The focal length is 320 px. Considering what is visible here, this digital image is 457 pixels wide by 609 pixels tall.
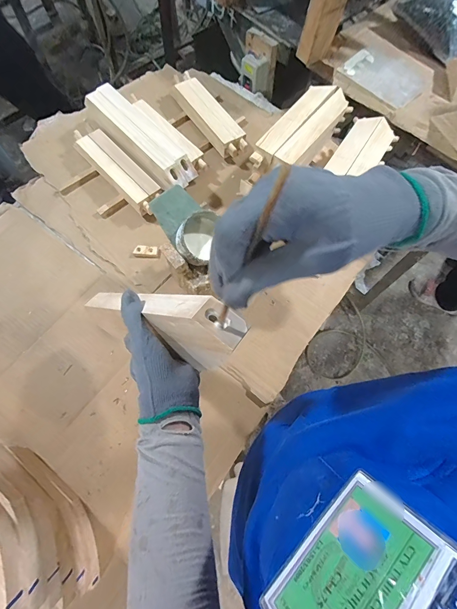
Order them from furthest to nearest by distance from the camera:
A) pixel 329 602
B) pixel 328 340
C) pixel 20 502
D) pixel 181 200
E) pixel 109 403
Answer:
pixel 328 340, pixel 109 403, pixel 181 200, pixel 20 502, pixel 329 602

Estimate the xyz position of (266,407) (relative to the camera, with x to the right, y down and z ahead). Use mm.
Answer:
(71, 192, 587)

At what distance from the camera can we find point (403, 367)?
138.2 cm

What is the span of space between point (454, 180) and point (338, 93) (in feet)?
2.277

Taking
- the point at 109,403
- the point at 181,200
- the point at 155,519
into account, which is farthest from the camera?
the point at 109,403

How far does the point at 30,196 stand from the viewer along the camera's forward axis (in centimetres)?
74.1

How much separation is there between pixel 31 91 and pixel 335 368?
63.02 inches

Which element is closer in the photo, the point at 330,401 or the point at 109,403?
the point at 330,401

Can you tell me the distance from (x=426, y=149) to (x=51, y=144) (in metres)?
0.905

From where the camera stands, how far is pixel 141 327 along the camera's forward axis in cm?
33.3

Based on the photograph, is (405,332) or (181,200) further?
(405,332)

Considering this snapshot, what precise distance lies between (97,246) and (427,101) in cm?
85.3

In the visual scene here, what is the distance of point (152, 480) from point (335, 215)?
0.856 ft

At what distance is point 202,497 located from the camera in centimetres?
29.2

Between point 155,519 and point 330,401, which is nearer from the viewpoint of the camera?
point 155,519

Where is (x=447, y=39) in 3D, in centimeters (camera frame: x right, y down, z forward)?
(54.1, -65.4, 78.1)

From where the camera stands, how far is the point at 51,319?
635 millimetres

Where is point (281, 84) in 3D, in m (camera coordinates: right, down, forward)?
(0.173, -0.725, 1.040)

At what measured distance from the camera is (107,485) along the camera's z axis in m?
0.530

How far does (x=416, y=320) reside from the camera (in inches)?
57.46

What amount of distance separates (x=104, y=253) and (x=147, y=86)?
53.0cm

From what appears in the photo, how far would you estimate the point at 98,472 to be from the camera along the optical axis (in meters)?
0.534

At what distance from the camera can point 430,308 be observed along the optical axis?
4.807 feet
